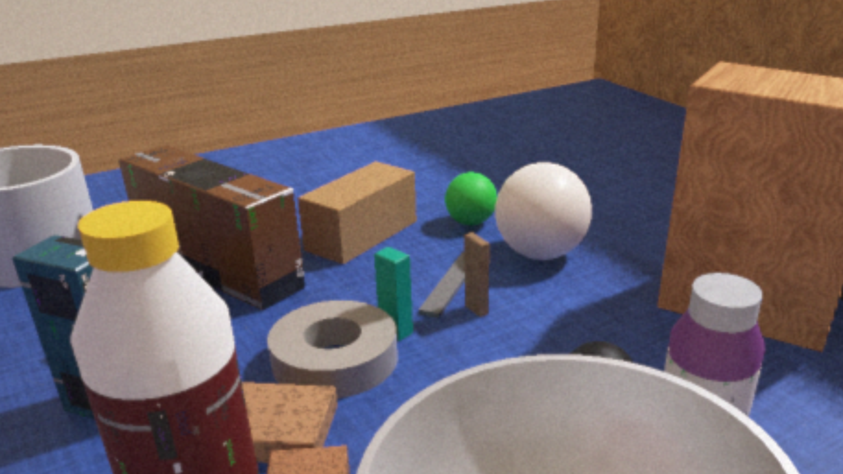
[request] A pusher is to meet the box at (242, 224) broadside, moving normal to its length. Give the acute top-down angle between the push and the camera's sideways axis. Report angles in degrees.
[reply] 50°
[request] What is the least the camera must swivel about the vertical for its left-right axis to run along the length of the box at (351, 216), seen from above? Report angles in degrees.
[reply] 53°
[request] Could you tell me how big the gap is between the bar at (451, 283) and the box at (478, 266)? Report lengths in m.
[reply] 0.010 metres
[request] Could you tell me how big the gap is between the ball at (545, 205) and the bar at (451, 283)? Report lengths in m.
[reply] 0.020 metres
